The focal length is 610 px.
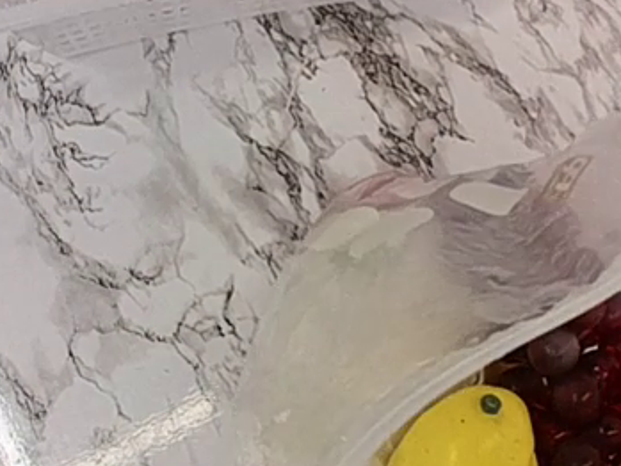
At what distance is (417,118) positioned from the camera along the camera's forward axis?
37.9 centimetres

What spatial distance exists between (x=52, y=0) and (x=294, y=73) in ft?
0.53

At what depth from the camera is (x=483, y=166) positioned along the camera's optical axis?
14.87 inches

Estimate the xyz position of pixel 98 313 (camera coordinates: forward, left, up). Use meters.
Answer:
(0.328, 0.119, -0.045)

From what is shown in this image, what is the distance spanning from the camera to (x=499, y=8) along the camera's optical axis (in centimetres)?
40.9

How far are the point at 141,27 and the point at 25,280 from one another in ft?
0.53

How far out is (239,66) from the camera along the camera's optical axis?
0.37 metres

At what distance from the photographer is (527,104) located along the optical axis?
393 mm

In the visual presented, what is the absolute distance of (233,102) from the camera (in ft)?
1.20

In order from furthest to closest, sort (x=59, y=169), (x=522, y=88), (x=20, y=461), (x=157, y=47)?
(x=522, y=88), (x=157, y=47), (x=59, y=169), (x=20, y=461)

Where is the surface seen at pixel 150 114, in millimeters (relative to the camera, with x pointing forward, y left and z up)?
(359, 96, 72)

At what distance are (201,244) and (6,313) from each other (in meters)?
0.12

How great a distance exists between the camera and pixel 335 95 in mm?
376

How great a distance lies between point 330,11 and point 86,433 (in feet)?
0.99

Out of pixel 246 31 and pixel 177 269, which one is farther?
pixel 246 31

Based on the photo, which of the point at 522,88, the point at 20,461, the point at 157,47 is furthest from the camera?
the point at 522,88

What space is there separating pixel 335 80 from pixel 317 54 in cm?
2.2

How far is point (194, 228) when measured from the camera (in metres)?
0.35

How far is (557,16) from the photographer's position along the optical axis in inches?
16.35

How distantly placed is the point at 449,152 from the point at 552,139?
78mm

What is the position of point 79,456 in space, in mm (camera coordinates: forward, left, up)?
(308, 128, -123)

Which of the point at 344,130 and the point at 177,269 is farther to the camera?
the point at 344,130
